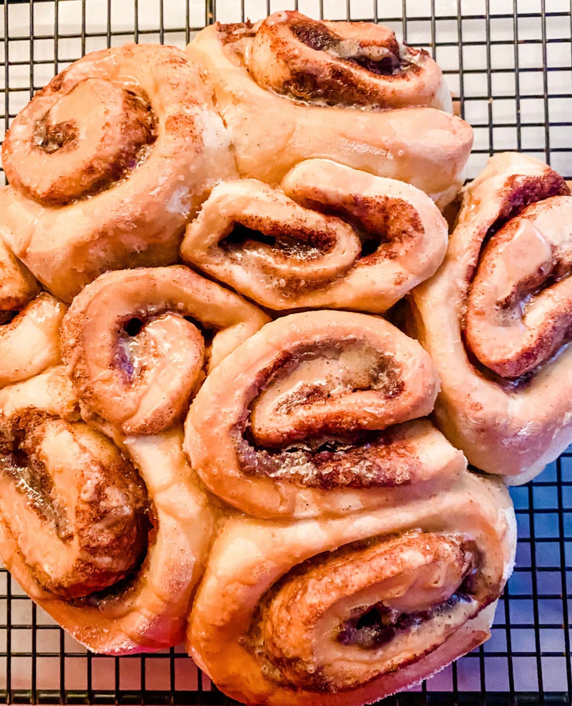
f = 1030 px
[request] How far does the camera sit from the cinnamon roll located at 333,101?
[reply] 34.5 centimeters
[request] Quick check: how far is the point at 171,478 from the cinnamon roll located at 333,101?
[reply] 13.6 centimeters
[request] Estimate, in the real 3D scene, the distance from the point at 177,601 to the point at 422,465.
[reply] 9.0 centimeters
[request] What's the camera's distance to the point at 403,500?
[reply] 32.5 centimeters
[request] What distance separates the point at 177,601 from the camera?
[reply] 33.0 centimeters
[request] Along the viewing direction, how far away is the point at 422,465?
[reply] 32.3 centimeters
